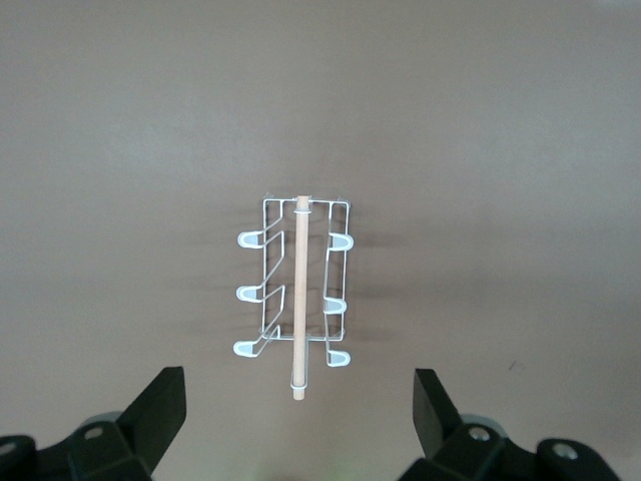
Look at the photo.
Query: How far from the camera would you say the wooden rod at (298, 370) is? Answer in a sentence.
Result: Relative to the camera, the wooden rod at (298, 370) sits at a depth of 18.6 in.
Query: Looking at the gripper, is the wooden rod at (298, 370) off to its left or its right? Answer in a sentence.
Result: Aligning the TCP with the wooden rod at (298, 370) requires a shift to the left.
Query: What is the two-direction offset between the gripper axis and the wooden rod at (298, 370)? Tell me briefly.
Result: It's 0.8 in left and 4.6 in down.
